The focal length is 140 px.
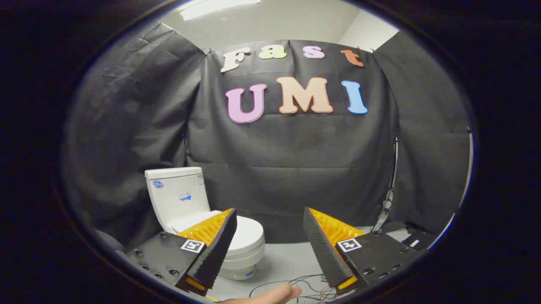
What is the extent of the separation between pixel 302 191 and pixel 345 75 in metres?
1.088

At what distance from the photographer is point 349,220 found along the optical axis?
0.832 m

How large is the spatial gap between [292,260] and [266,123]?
41.73 inches

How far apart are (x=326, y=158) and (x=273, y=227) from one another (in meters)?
0.663

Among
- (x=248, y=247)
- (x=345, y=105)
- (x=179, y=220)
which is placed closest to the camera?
(x=248, y=247)

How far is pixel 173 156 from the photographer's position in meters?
0.827

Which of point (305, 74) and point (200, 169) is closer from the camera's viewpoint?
point (200, 169)

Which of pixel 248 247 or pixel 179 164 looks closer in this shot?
pixel 248 247

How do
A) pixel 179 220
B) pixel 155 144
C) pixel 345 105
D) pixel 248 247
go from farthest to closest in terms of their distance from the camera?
pixel 345 105 > pixel 155 144 > pixel 179 220 > pixel 248 247

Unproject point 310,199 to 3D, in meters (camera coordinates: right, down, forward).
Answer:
(0.242, 0.316, 0.849)

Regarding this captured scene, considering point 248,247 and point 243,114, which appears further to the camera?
point 243,114

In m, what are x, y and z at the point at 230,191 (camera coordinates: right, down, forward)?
(-0.307, 0.279, 0.932)

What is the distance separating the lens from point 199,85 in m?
0.966

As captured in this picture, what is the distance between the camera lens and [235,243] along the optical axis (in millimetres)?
406

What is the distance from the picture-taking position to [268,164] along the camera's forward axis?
0.889 m

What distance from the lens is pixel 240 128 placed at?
91.8cm

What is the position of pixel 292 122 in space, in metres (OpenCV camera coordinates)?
(0.122, -0.264, 0.871)

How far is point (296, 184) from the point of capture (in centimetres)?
86.1

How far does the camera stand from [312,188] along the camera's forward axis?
2.783 feet

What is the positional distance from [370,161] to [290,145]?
0.588m

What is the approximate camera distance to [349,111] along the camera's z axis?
0.821 meters

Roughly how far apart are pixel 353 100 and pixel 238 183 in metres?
1.077

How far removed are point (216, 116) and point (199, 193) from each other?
2.121 ft
